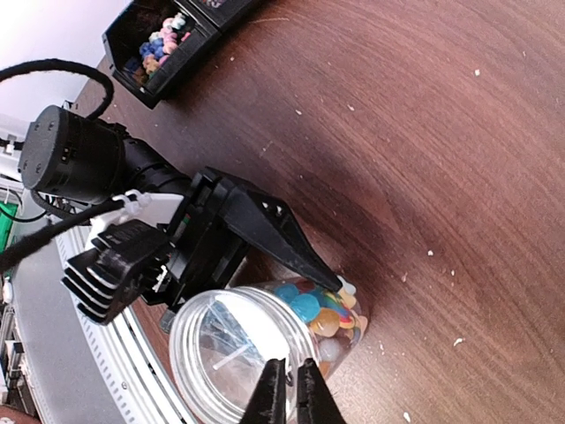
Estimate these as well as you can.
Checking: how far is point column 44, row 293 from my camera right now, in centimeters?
around 43.0 centimeters
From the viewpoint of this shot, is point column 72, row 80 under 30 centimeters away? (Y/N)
N
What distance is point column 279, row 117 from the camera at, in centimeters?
around 26.3 centimeters
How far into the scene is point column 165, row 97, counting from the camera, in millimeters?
around 345 millimeters
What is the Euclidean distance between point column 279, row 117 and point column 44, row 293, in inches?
around 21.5 inches
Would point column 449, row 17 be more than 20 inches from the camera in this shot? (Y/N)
N
